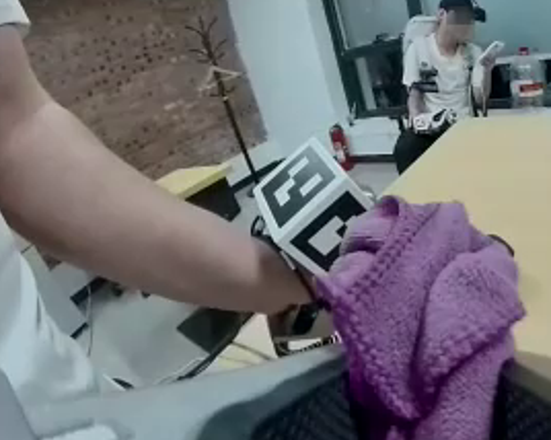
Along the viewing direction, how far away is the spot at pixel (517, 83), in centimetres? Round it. 161 centimetres.
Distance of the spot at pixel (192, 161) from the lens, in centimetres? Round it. 332 centimetres.
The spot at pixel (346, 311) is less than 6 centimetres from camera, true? No.
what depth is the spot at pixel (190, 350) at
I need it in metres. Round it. 1.62 metres.
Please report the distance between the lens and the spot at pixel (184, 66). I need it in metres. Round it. 3.10 metres.
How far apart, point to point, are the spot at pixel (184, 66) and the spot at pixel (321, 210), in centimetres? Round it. 339 centimetres.
